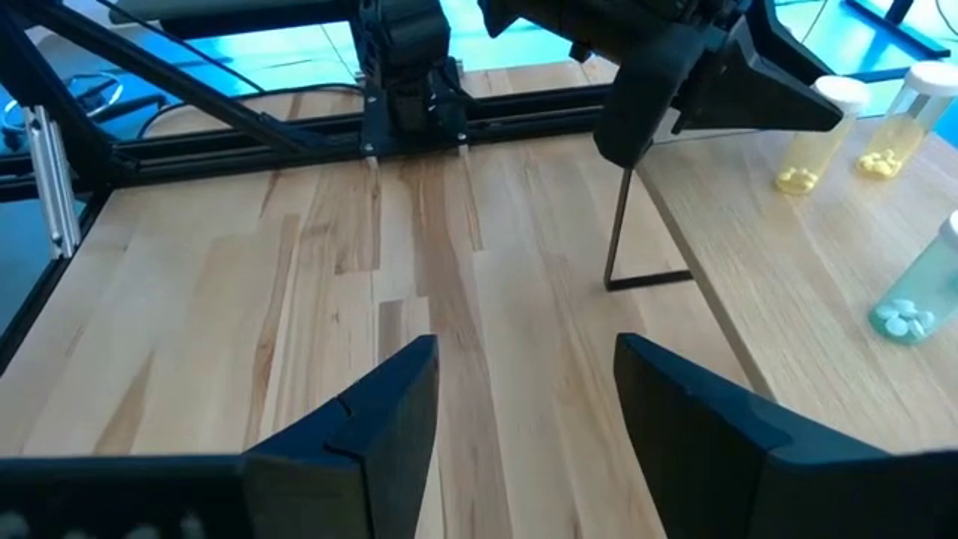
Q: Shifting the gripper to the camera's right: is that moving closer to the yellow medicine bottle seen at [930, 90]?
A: yes
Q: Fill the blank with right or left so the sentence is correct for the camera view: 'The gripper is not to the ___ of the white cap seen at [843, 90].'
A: right
